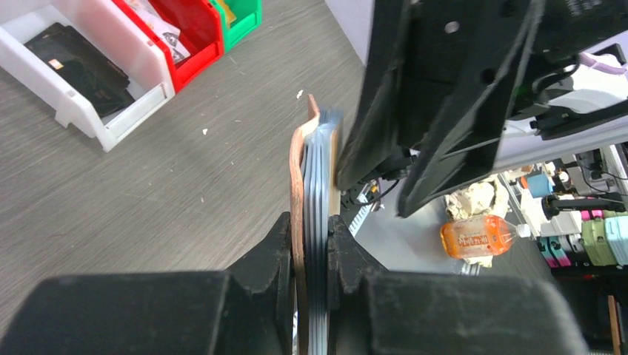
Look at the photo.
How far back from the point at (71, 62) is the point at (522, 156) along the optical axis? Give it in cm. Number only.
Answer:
41.8
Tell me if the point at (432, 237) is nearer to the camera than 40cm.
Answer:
No
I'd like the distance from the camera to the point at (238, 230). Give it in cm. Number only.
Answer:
47.9
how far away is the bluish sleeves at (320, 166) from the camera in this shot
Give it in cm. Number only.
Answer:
11.3
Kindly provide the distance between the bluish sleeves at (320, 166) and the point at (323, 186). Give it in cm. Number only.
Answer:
1.1
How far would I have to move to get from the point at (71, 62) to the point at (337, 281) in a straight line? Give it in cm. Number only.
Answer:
45.7
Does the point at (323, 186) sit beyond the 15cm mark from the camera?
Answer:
No
